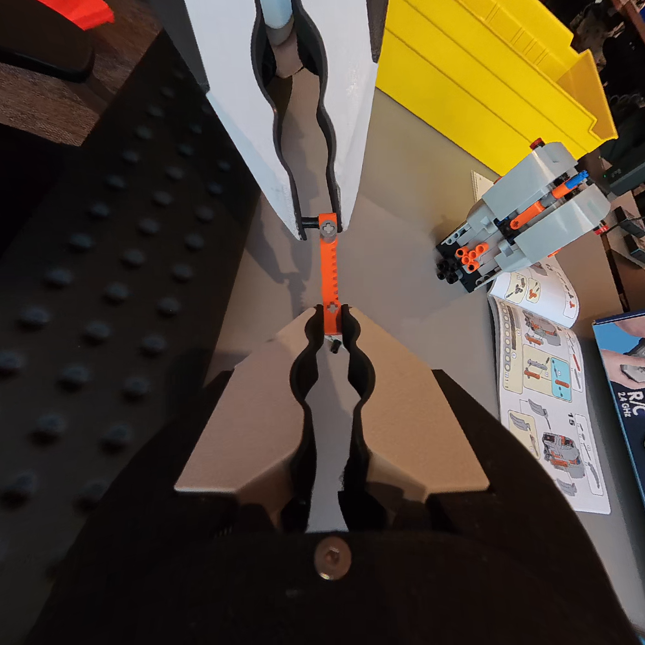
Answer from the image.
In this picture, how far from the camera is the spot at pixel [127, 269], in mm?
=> From the lens, the spot at pixel [127, 269] is about 168 mm away.
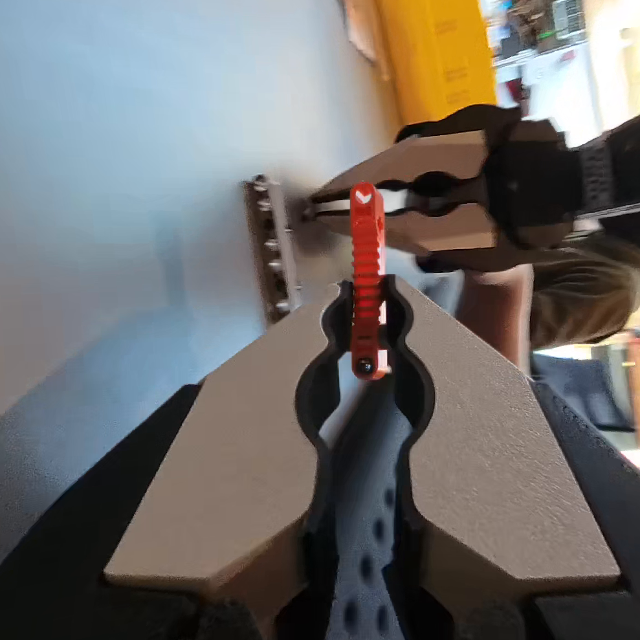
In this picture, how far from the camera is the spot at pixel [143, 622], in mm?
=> From the lens, the spot at pixel [143, 622] is about 62 mm away.
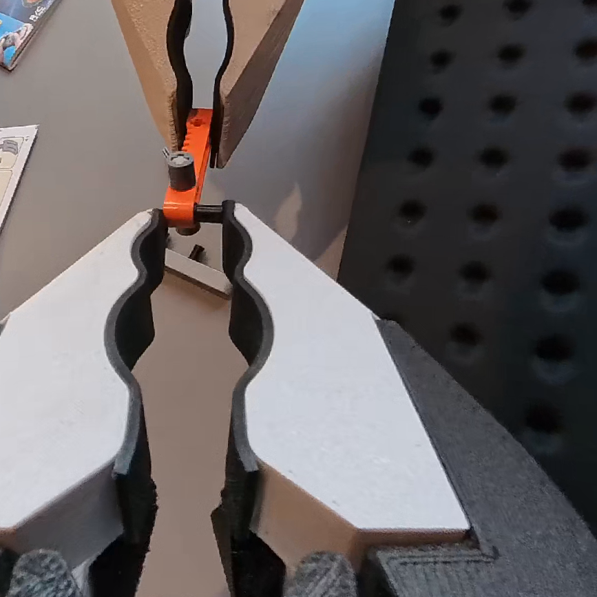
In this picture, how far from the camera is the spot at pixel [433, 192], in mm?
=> From the lens, the spot at pixel [433, 192] is about 211 mm away.
